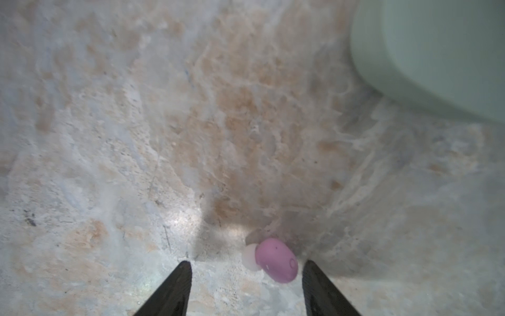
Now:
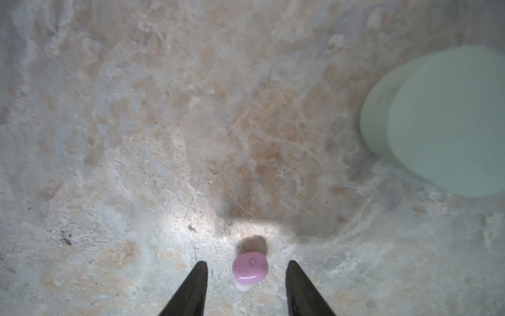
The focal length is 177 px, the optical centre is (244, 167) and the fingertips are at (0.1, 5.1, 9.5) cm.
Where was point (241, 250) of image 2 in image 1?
[218, 228]
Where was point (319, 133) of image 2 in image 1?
[299, 70]
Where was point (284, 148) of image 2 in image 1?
[257, 94]
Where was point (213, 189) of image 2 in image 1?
[177, 152]
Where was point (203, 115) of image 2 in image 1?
[157, 58]
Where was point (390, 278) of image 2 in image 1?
[402, 260]
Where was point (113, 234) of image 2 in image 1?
[77, 212]
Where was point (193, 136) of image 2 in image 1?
[149, 86]
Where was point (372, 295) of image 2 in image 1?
[380, 282]
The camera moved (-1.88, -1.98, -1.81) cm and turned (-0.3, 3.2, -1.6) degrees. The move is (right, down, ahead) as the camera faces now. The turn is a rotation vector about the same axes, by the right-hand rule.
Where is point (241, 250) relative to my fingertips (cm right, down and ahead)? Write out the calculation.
Same point in image 1: (218, 228)
Lens distortion: small
Without the rotation = (218, 228) rotated by (0.3, -3.2, 1.6) degrees = (206, 227)
Shift in x = 206 - 241 = -35 px
Pixels from centre = 206 - 244 = -38 px
Depth = (focal length * move right - pixels from centre * move ahead) / shift = (177 * (-1.88) - (-38) * (-1.81)) / (-35) = (-332.76 - 68.78) / (-35) = -401.54 / (-35) = 11.5 cm
Right of the camera ~ -0.2 cm
Down from the camera ~ 5.0 cm
Offset = (right, down, depth) - fingertips = (-0.2, 5.0, 11.5) - (0.1, 5.1, 9.5) = (-0.3, -0.1, 2.0) cm
Between the fingers? no
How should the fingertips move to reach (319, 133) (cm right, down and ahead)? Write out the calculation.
Same point in image 1: (299, 70)
Lens distortion: small
Without the rotation = (299, 70) rotated by (0.3, -3.2, 1.6) degrees = (291, 72)
Shift in y = 72 - 133 = -61 px
Pixels from centre = 72 - 167 = -95 px
Depth = (focal length * move down - pixels from centre * move ahead) / shift = (177 * (-1.98) - (-95) * (-1.81)) / (-61) = (-350.46 - 171.95) / (-61) = -522.41 / (-61) = 8.6 cm
Right of the camera = (x - centre x) * depth / focal length = (319 - 244) * 8.6 / 177 = 3.6 cm
Down from the camera = (y - centre y) * depth / focal length = (133 - 167) * 8.6 / 177 = -1.7 cm
Offset = (right, down, depth) - fingertips = (3.6, -1.7, 8.6) - (0.1, 5.1, 9.5) = (3.5, -6.8, -0.9) cm
Between the fingers? no
